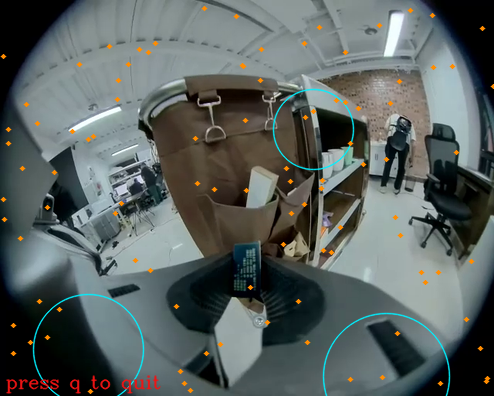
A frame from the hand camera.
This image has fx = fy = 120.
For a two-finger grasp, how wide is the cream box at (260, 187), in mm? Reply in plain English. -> Roughly 33 mm.
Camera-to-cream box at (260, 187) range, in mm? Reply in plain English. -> 139 mm or so.
